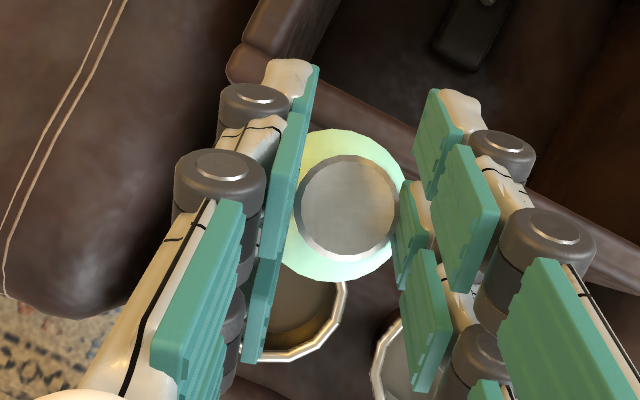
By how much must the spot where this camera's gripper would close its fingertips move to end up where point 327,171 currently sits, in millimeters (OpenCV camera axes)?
(-7, -5, 12)

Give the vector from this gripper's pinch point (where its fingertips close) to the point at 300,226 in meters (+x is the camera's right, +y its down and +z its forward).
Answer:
(-0.015, 0.010, 0.013)

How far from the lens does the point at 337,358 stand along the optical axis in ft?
1.379

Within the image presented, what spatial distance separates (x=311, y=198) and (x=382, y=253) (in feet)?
0.168

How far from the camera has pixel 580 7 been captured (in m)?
0.570

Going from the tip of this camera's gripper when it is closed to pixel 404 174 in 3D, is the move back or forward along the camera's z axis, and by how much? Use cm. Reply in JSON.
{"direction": "forward", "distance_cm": 20.0}

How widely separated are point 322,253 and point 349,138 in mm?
54

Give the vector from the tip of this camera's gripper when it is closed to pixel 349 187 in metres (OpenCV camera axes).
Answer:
(-0.001, -0.001, 0.013)

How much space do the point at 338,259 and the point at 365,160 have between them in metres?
0.028

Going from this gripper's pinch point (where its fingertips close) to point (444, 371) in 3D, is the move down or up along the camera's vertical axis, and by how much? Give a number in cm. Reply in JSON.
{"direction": "down", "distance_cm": 3.7}

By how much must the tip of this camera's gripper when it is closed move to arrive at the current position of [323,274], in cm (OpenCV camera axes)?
(-0.8, 2.8, 5.4)

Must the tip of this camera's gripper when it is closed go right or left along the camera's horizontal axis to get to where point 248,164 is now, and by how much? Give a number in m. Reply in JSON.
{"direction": "left", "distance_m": 0.021}

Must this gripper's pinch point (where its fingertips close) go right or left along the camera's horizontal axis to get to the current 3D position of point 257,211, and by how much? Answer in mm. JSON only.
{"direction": "left", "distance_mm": 20}

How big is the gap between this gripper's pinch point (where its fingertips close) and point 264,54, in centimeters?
20.0

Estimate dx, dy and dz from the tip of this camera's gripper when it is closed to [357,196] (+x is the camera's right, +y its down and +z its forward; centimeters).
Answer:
(0.1, 0.1, 1.3)

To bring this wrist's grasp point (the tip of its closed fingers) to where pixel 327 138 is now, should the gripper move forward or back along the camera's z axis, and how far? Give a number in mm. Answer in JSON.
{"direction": "forward", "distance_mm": 52}

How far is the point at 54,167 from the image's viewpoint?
39.7 centimetres

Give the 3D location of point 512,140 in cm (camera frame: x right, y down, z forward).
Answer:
(4.2, -1.3, 12.9)

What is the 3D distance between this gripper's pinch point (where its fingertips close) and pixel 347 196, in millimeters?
13

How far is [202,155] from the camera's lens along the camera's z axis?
97 millimetres
